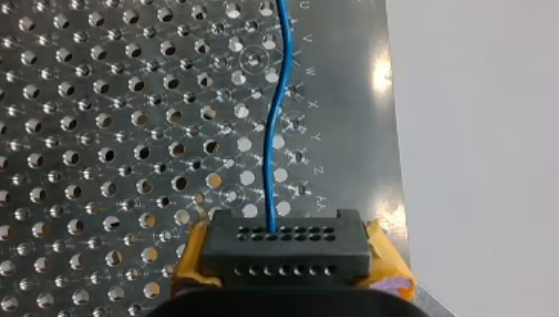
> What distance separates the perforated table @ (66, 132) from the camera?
Around 26.9 centimeters.
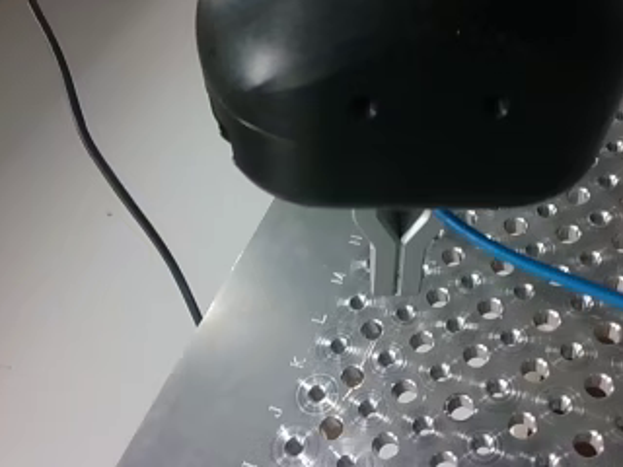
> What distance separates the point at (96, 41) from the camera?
Around 193.9 centimeters.
